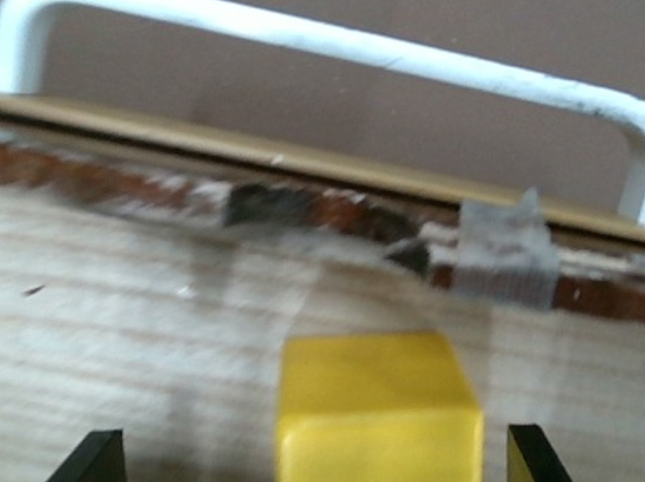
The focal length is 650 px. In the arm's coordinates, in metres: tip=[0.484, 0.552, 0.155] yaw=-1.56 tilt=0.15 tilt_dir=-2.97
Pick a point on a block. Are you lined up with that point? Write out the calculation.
Block: pixel (377, 481)
Going straight down, the gripper lands at: (318, 439)
Error right in the image ≈ 0.014 m
Error up in the image ≈ 0.002 m
Image right, in the arm's axes = (cos(yaw), sin(yaw)) = (cos(-1.56), sin(-1.56)) = (0.011, -1.000)
Image up, in the arm's axes = (-sin(yaw), cos(yaw)) = (1.000, 0.011)
Move = error right × image right + error up × image up = 0.014 × (0.011, -1.000) + 0.002 × (1.000, 0.011) = (0.002, -0.014) m
New position = tip + move = (0.484, 0.552) + (0.002, -0.014) = (0.486, 0.538) m
Length of the move = √(0.002² + (-0.014)²) = 0.014 m
Lined up (within 0.02 m)? 0.014 < 0.02, so yes
